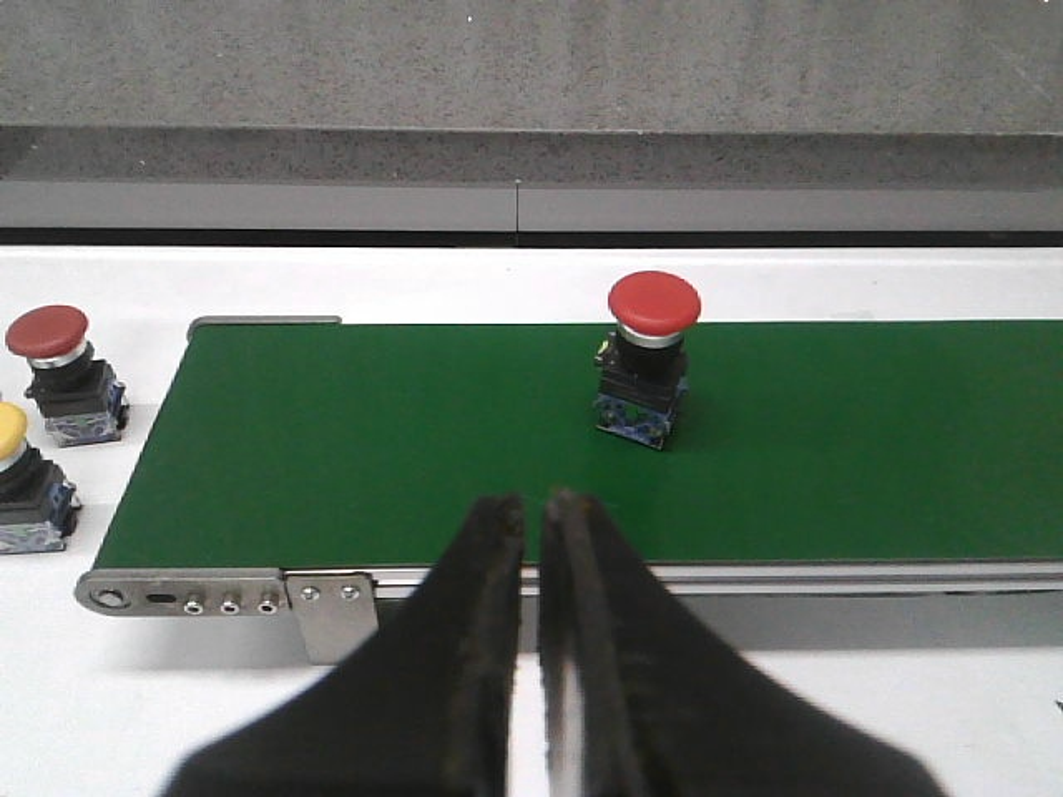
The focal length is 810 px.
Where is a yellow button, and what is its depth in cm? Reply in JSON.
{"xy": [12, 419], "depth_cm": 36.4}
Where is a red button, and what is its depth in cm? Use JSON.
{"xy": [655, 303], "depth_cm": 34.1}
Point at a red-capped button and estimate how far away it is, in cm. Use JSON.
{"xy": [50, 331], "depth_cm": 41.0}
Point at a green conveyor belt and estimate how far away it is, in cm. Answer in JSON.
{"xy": [308, 447], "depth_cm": 35.4}
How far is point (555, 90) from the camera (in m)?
0.56
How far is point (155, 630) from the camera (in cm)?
36.2
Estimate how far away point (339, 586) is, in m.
0.31
